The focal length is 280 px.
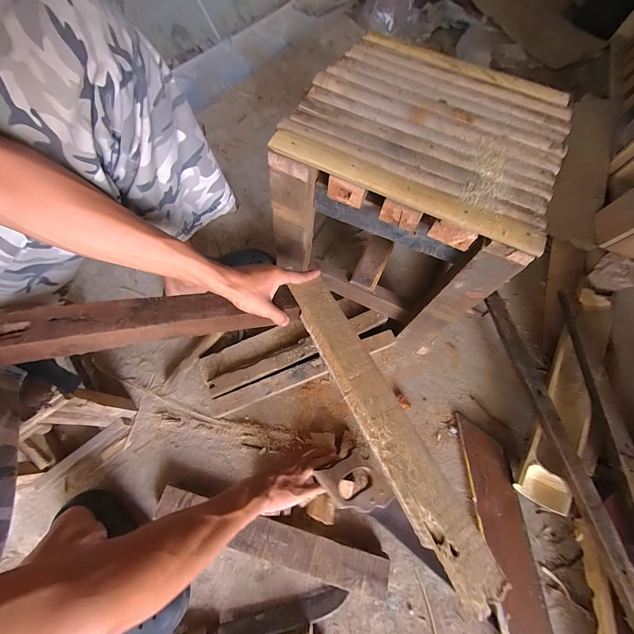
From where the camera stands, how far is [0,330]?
317 millimetres

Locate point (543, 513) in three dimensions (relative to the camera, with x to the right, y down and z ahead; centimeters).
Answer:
(46.6, 40.4, 58.3)

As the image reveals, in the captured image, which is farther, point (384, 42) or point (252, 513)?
point (384, 42)

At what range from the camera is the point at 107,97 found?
0.958 ft

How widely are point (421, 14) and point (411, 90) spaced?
51.69 inches

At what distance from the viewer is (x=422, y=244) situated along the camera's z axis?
441mm

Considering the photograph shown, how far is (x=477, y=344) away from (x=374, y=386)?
0.475 metres

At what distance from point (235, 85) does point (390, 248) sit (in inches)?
34.82

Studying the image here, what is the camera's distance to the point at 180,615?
456 millimetres

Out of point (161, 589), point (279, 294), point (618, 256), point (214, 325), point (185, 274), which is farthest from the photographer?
point (618, 256)

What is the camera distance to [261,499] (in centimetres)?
43.1

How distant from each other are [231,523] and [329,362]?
0.239 meters

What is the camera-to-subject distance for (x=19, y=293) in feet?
1.204

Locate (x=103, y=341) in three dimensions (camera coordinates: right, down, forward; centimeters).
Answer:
(-26.6, 3.1, 35.2)

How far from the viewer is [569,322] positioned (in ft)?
2.213

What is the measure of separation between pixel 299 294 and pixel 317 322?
0.054 metres

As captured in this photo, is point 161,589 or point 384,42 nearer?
point 161,589

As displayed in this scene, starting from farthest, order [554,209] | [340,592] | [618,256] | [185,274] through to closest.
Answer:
[554,209] > [618,256] > [340,592] > [185,274]

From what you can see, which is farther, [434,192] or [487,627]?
[487,627]

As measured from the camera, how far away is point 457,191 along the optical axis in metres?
0.373

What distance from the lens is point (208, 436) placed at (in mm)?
598

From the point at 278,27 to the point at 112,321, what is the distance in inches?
55.61

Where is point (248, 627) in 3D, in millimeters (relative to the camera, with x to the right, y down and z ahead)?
(-115, 523, 478)
